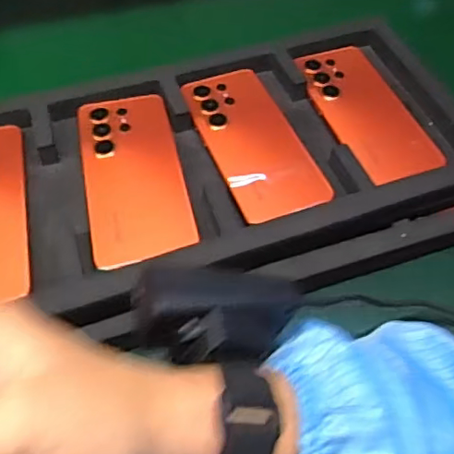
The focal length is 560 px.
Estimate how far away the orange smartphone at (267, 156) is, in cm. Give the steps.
Edge pixels: (218, 75), (293, 214)
True size across the view ≈ 13.8 cm
Size in pixels = √((293 − 218)² + (214 − 75)²) = 158 px
Depth = focal length × true size / size in pixels = 560 × 13.8 / 158 = 48.9 cm
